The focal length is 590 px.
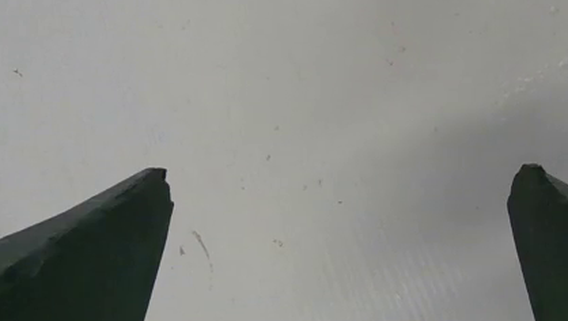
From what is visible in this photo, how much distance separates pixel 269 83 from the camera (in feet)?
1.094

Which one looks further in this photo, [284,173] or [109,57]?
[109,57]

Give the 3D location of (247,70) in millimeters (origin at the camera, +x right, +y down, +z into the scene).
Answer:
(-20, -53, 342)

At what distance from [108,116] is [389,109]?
20.9 cm

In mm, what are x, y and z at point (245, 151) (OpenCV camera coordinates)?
(-22, -6, 345)

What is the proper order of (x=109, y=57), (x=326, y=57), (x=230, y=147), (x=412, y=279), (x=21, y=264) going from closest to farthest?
1. (x=21, y=264)
2. (x=412, y=279)
3. (x=326, y=57)
4. (x=230, y=147)
5. (x=109, y=57)

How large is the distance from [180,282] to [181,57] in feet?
0.454

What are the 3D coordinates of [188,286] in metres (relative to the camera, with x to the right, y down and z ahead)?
(-0.057, 0.075, 0.372)

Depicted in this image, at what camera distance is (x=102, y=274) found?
0.114 meters

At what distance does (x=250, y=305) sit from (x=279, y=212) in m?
0.057

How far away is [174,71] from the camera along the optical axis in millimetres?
375

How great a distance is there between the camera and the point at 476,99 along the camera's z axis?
10.48 inches

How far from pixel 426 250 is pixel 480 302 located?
0.112 ft

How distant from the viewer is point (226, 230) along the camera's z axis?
35.4 centimetres

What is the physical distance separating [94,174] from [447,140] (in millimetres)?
253

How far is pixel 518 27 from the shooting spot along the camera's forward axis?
0.253 m

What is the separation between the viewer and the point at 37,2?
1.495ft

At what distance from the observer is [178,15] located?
372 millimetres

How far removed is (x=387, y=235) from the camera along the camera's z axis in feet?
0.967

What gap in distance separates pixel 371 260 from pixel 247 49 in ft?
0.455

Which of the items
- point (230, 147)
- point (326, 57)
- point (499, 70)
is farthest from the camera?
point (230, 147)

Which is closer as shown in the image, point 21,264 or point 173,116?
point 21,264
